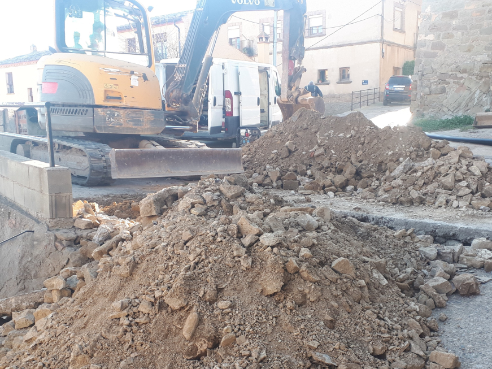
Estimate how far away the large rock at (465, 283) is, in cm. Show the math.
Edge pixels: (452, 282), (478, 282)
Actual span ≈ 20.4 cm
Apparent span = 478 - 452 = 26 px
Focal length ≈ 490 px
Distance from the camera = focal length · actual span / apparent span = 490 · 20.4 / 26 = 384.5 cm
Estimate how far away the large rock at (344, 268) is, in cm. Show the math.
Edge pixels: (331, 263), (355, 272)
Actual span ≈ 17.7 cm
Apparent span = √((355 - 331)² + (272 - 263)²) = 26 px
Distance from the camera = focal length · actual span / apparent span = 490 · 17.7 / 26 = 333.6 cm
